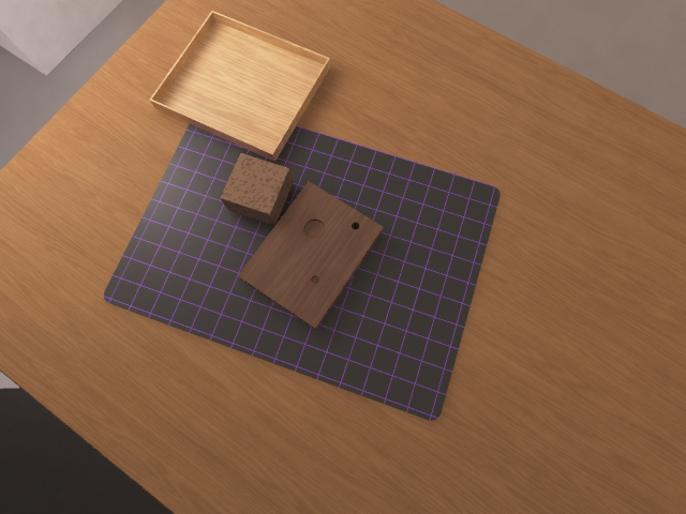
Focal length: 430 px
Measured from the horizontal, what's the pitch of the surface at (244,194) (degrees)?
~0 deg.
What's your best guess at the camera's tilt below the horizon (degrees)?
~74 deg.
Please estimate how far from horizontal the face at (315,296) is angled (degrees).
~0 deg.
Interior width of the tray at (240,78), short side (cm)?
~16.6cm.
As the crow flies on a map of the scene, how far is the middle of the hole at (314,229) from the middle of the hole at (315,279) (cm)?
~6.6cm.
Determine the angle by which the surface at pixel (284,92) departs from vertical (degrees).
~90 deg.
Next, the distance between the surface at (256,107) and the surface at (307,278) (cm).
~26.8cm.
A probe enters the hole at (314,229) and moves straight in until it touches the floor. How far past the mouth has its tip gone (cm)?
~0.5cm.
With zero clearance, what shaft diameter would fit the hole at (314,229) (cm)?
~2.7cm.
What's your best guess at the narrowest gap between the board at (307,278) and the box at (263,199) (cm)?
~0.6cm.
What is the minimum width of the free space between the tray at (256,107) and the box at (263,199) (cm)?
~2.1cm.
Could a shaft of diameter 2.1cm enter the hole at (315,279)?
No.
